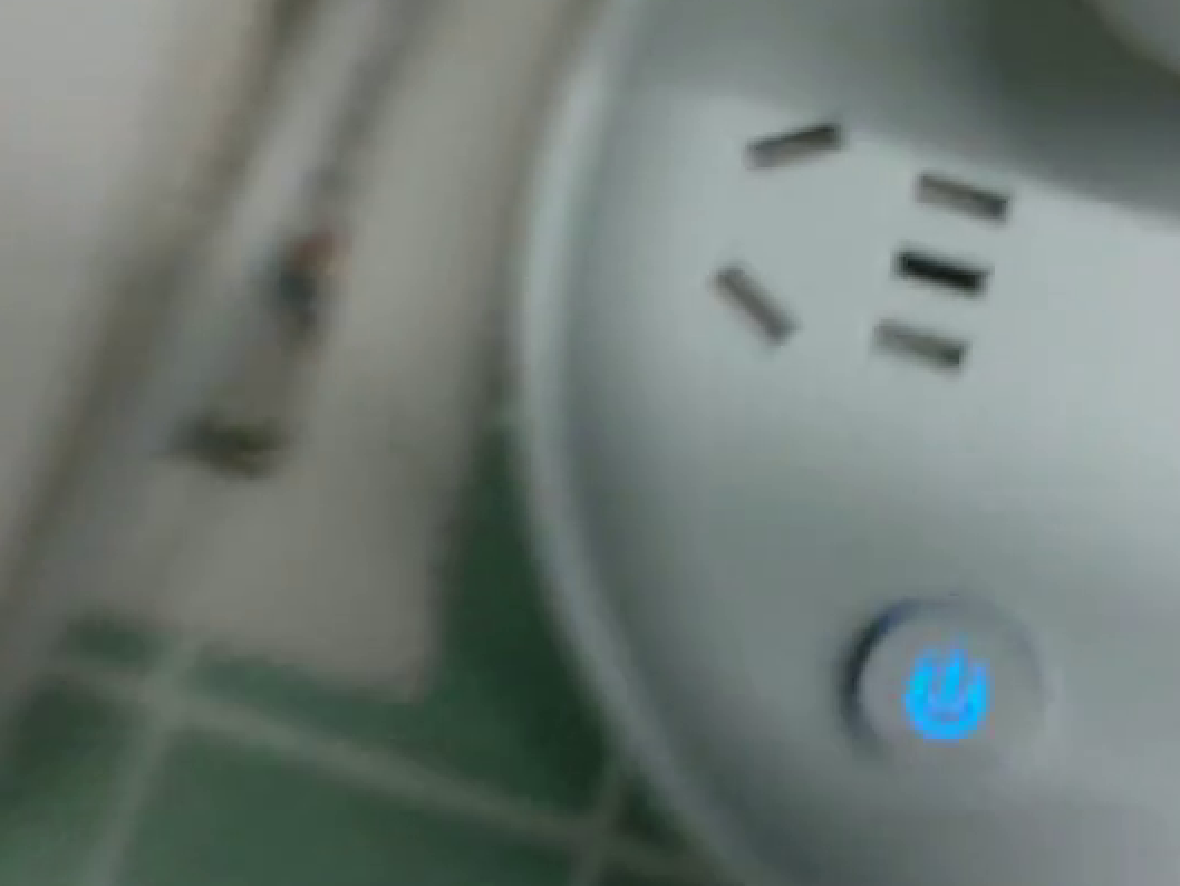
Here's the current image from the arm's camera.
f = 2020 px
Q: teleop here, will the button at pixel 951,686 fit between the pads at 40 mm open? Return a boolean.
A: True
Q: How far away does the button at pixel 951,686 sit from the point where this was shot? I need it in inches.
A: 7 in.
